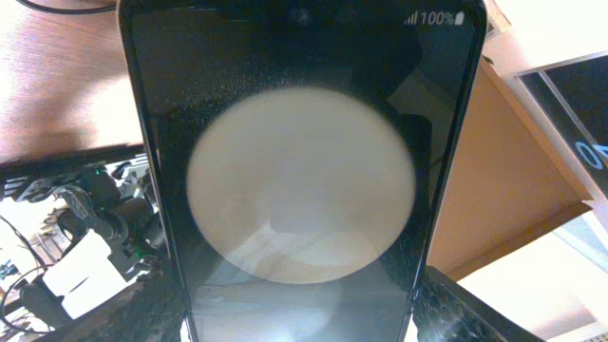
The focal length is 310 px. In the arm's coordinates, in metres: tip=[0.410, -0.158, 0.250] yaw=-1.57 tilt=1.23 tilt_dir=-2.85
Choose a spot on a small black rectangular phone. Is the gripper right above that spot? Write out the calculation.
Small black rectangular phone: at (302, 94)
Spot straight below the gripper: (301, 280)
Error right in the image ~ 0.032 m
Error up in the image ~ 0.026 m
Image right, in the arm's axes = (cos(yaw), sin(yaw)) = (cos(-1.57), sin(-1.57)) = (0.001, -1.000)
Image up, in the arm's axes = (-sin(yaw), cos(yaw)) = (1.000, 0.001)
Move = error right * image right + error up * image up = 0.032 * (0.001, -1.000) + 0.026 * (1.000, 0.001) = (0.026, -0.032) m
Goal = tip + move = (0.410, -0.158) + (0.026, -0.032) = (0.436, -0.190) m
Length of the move = sqrt(0.026**2 + (-0.032)**2) = 0.041 m
Lined up (within 0.02 m)? 0.041 >= 0.02, so no
